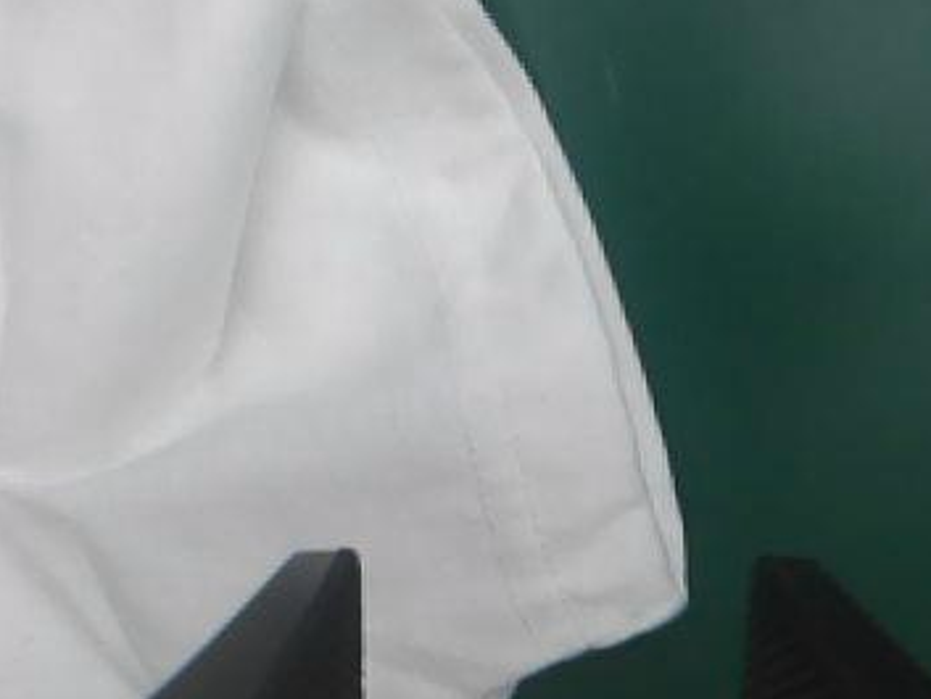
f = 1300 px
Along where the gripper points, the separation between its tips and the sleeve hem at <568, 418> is 63mm.
